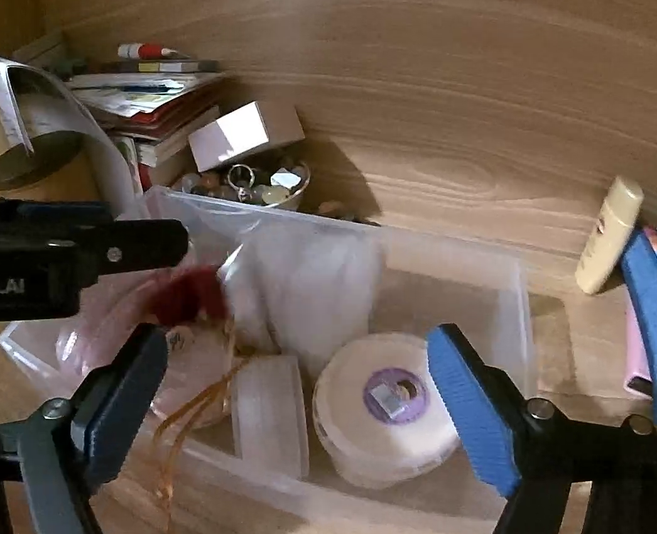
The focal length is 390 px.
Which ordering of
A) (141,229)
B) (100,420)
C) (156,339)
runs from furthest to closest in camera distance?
1. (141,229)
2. (156,339)
3. (100,420)

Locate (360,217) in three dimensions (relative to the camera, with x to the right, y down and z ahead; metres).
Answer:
(0.031, -0.047, 0.367)

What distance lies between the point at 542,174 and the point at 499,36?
120mm

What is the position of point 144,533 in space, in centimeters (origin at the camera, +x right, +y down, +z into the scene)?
(-9.1, 14.4, 15.2)

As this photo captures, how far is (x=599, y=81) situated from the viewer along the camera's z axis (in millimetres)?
220

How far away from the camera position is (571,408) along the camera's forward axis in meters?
0.209

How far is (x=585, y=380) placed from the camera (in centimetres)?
22.4

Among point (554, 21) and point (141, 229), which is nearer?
point (141, 229)

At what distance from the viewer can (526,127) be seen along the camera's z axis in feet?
0.877

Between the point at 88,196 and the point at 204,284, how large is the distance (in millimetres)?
164

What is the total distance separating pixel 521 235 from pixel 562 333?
0.106 metres

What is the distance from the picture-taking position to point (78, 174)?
25.0 centimetres

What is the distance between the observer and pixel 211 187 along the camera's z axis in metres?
0.291

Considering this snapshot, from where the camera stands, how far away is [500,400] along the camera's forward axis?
8.0 centimetres

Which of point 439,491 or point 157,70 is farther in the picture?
point 157,70

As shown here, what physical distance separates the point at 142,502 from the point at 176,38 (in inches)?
14.83

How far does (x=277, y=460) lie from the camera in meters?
0.142

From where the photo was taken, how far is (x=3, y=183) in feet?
0.688

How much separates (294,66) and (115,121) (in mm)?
156

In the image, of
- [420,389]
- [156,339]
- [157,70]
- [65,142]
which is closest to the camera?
[156,339]

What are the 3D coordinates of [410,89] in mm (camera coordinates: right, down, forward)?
(68, -139, 281)

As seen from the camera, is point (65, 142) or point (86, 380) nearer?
point (86, 380)

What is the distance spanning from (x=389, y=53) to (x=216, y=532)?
13.27 inches
